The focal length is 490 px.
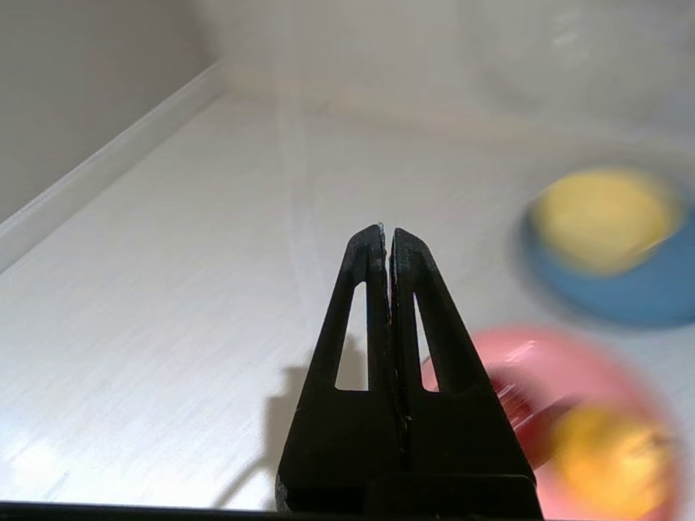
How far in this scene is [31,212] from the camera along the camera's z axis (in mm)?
626

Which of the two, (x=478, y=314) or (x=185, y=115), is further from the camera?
(x=185, y=115)

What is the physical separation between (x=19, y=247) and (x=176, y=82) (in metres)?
0.341

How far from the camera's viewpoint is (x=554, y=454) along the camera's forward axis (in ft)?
1.165

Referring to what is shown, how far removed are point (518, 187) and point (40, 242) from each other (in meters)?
0.611

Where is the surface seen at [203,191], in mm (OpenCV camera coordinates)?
(-193, -92, 652)

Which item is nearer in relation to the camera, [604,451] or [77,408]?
[604,451]

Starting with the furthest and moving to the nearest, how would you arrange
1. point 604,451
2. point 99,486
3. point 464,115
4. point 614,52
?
point 464,115 → point 614,52 → point 99,486 → point 604,451

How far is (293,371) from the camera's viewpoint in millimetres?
457

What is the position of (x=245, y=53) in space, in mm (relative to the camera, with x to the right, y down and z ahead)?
(-165, -332, 783)

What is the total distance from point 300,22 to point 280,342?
474 millimetres

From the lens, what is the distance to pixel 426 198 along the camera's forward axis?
0.587 meters

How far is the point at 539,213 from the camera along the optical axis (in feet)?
1.764

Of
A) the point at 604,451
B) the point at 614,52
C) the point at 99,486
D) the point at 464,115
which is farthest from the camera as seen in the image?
the point at 464,115

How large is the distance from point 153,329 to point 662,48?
23.76 inches

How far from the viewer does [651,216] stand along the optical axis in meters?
0.495

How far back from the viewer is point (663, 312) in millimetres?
442

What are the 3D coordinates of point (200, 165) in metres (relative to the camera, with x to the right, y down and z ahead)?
(-0.209, -0.135, 0.692)

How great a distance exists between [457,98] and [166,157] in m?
0.424

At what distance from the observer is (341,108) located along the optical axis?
0.735 metres

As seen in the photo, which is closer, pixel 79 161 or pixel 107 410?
pixel 107 410

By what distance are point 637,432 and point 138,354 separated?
1.431 feet

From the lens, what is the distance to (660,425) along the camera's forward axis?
38.0cm
